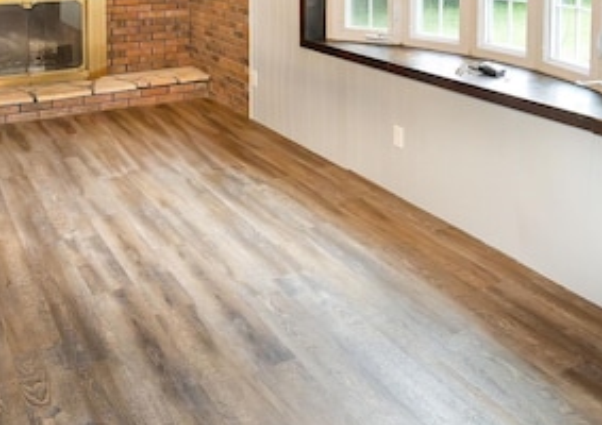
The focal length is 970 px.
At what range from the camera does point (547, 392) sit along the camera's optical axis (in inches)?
120

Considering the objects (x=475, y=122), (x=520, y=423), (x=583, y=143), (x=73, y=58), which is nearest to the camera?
(x=520, y=423)

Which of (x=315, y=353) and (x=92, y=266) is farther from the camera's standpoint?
(x=92, y=266)

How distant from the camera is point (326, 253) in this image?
436 cm

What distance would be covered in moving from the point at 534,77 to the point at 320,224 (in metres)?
1.27

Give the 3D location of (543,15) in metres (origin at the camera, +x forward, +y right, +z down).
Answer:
(4.77, 1.21, -0.98)

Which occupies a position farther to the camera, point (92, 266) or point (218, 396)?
point (92, 266)

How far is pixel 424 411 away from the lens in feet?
9.67

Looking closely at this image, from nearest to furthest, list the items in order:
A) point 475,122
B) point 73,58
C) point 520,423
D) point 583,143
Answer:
point 520,423
point 583,143
point 475,122
point 73,58

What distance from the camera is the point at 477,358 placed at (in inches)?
130

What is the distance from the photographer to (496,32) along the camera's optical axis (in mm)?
5220

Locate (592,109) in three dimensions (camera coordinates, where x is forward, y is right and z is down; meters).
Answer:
(3.88, 1.18, -0.42)

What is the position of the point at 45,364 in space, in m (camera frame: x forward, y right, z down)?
(3.29, -0.86, 0.51)

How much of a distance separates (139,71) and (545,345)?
523 cm

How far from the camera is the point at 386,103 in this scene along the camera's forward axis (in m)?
5.33

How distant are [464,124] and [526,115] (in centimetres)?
52

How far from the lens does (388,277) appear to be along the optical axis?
4.08 metres

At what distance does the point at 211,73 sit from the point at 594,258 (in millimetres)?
4585

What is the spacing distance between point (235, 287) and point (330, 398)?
1.03 meters

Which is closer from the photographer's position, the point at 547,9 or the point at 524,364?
the point at 524,364

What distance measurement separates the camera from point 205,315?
3.69 metres

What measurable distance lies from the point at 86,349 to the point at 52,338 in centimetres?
17

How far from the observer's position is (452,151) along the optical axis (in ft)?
15.5
